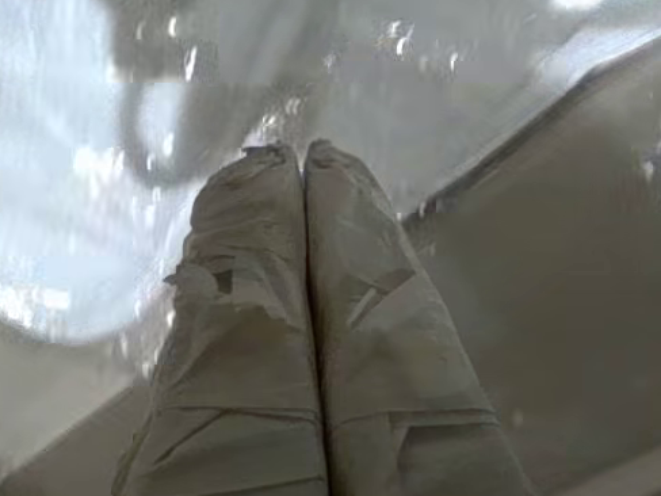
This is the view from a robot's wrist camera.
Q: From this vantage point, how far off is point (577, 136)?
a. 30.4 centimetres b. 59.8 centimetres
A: a
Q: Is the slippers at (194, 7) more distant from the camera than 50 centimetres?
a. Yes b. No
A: b
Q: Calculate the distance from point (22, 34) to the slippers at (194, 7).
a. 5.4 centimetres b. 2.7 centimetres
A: a
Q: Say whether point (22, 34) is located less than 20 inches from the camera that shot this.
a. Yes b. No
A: a
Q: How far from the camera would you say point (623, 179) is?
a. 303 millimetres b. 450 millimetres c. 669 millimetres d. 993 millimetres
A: a
